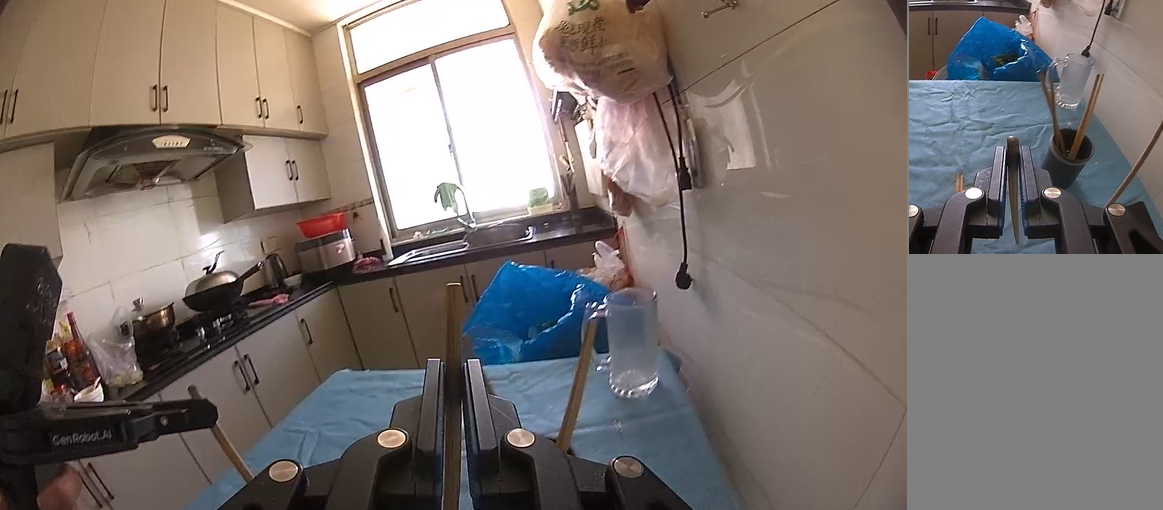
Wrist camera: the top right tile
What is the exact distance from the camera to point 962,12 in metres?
1.233

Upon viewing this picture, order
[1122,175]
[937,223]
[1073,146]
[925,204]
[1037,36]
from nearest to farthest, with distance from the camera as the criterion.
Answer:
1. [937,223]
2. [925,204]
3. [1073,146]
4. [1122,175]
5. [1037,36]

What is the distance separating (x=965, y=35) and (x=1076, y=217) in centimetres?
82.2

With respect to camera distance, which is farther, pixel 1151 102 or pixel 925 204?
pixel 1151 102

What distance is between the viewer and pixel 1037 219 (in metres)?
0.077

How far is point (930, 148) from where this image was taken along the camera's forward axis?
0.401 m

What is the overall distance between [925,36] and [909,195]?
1.351 m

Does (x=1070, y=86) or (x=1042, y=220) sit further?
(x=1070, y=86)

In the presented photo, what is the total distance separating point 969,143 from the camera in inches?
17.36

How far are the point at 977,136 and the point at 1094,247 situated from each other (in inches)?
17.08

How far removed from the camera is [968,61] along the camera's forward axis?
788mm

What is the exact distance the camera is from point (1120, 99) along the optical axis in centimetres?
67.5

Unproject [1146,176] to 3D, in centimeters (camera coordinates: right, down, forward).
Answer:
(35.2, 16.7, 58.0)

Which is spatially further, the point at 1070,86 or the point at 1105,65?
the point at 1105,65

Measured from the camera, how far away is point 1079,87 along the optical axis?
59.4 cm

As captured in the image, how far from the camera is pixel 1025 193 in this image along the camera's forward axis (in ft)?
0.285

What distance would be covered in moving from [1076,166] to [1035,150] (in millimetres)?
143

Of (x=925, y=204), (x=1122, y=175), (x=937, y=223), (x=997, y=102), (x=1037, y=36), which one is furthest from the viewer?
(x=1037, y=36)

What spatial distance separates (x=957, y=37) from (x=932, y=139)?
1.204 meters

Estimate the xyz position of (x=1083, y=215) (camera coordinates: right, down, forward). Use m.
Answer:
(0.019, 0.034, 0.073)

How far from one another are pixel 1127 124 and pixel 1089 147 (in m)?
0.345

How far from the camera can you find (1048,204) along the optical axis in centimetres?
8.2

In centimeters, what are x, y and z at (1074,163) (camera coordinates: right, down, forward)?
(6.6, 6.2, 34.9)
